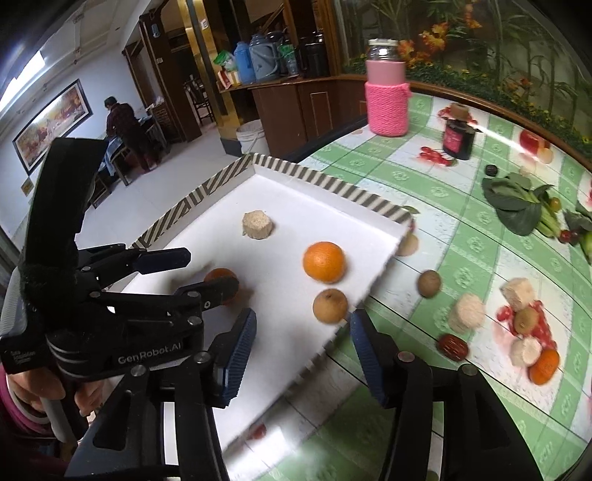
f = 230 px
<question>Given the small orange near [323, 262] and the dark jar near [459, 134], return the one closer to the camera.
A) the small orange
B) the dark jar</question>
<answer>A</answer>
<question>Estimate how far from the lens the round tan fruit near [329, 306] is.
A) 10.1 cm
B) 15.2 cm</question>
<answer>B</answer>
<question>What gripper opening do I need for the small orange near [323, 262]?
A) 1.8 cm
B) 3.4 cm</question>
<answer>B</answer>
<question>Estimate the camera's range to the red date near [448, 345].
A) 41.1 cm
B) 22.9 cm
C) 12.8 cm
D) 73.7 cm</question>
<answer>C</answer>
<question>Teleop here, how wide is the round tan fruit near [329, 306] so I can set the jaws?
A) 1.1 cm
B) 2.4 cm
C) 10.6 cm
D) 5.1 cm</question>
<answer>B</answer>
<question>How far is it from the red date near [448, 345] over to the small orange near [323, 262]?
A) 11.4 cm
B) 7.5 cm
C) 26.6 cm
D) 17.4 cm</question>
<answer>A</answer>
